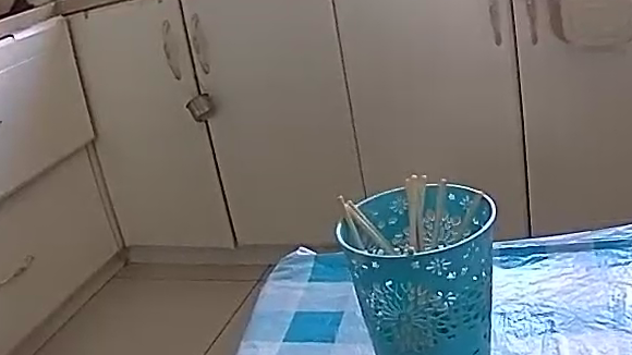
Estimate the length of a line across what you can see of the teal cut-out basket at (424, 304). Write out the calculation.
True size ≈ 10.7 cm
Edges: (364, 317), (491, 277)
Size in pixels = √((491 − 364)² + (317 − 277)²) = 133 px
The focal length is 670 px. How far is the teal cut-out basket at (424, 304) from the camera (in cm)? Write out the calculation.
Distance = focal length × true size ÷ size in pixels = 670 × 10.7 ÷ 133 = 53.9 cm
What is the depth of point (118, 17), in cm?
146.6
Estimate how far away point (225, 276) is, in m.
1.69
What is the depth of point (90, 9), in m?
1.47
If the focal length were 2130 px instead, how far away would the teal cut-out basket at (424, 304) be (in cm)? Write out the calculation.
Distance = focal length × true size ÷ size in pixels = 2130 × 10.7 ÷ 133 = 171.4 cm
